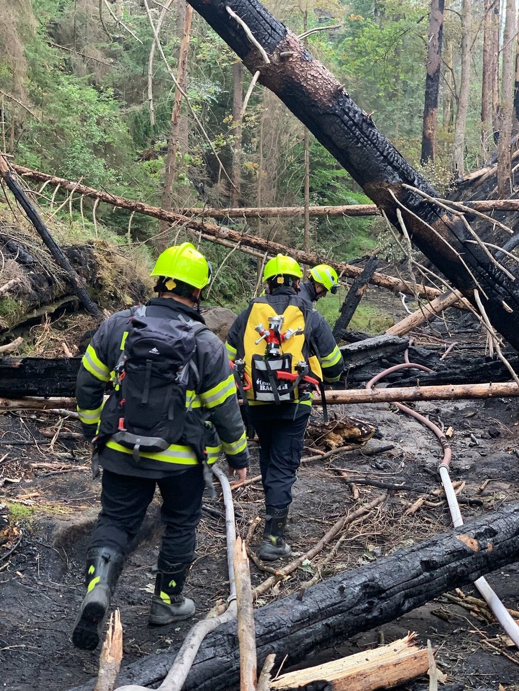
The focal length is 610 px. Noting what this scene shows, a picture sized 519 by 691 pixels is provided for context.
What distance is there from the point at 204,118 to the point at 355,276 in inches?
349

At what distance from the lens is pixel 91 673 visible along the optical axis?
3092mm

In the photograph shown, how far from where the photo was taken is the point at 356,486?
6.19m

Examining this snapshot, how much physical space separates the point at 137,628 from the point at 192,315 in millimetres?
1886

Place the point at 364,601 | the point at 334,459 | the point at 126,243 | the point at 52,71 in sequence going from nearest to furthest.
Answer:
the point at 364,601 → the point at 334,459 → the point at 126,243 → the point at 52,71

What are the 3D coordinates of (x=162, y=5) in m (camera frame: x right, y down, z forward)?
(-0.51, -1.79, 3.22)

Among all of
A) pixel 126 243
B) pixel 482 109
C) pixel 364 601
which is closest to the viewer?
pixel 364 601

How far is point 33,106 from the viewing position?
13688mm

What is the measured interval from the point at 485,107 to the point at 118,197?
2032cm

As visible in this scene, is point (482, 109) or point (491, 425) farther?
point (482, 109)

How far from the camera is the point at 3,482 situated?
16.3 ft

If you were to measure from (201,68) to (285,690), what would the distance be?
19.5 m

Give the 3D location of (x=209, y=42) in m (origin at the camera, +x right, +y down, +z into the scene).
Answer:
(-1.52, -9.29, 18.75)

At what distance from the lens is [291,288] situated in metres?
5.04

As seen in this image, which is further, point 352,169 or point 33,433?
point 33,433

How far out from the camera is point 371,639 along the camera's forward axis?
3602mm

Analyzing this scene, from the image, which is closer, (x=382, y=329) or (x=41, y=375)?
(x=41, y=375)

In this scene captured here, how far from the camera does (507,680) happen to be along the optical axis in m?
3.15

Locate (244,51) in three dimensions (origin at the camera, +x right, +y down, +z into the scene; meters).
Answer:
(-0.09, -1.77, 3.67)

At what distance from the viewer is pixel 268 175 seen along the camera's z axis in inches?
693

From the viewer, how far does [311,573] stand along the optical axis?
452 cm

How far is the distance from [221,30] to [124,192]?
1155cm

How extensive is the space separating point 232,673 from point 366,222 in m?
22.4
